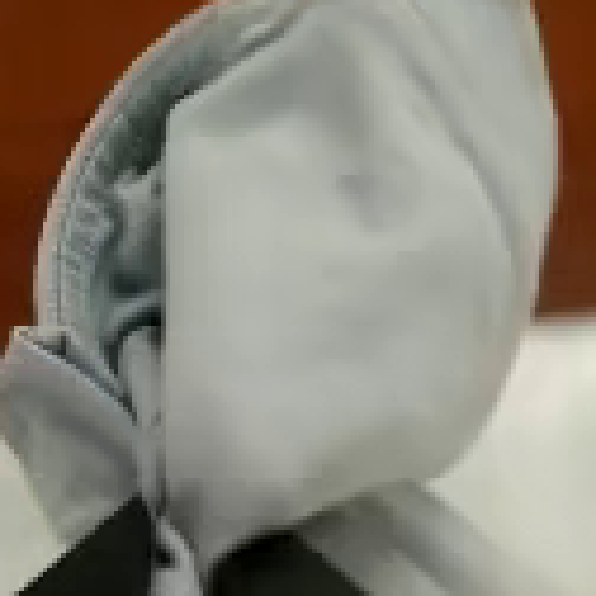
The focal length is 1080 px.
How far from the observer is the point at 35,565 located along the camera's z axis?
58.1 centimetres

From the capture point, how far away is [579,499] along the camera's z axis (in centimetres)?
59.7

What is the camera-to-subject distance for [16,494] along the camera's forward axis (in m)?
0.601

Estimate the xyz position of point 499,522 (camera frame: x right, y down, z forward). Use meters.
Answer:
(0.106, 0.119, 0.589)

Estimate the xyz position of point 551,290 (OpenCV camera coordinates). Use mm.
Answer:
(148, -4, 661)

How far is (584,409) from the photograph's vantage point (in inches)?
24.60

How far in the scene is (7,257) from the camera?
0.675m

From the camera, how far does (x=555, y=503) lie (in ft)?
1.954

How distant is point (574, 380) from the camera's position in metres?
0.633

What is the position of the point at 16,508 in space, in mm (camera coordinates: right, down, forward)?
(-159, 119, 599)

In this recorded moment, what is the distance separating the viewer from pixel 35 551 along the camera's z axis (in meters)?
0.585

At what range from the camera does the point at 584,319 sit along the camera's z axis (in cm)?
65.1
